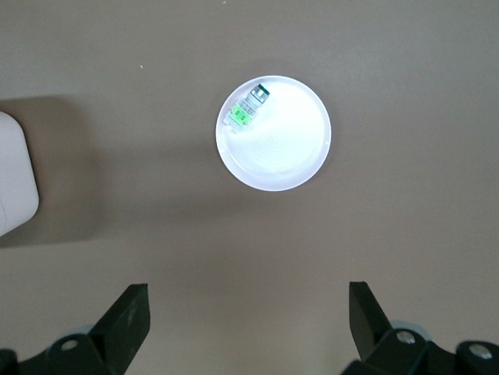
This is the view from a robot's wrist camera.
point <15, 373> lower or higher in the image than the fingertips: lower
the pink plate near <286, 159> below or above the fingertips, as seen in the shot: above
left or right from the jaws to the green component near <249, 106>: left
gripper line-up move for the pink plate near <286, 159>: right by 0.04 m, up by 0.02 m
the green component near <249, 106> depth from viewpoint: 0.53 m
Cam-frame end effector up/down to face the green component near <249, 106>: up
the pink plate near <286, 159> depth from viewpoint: 0.57 m
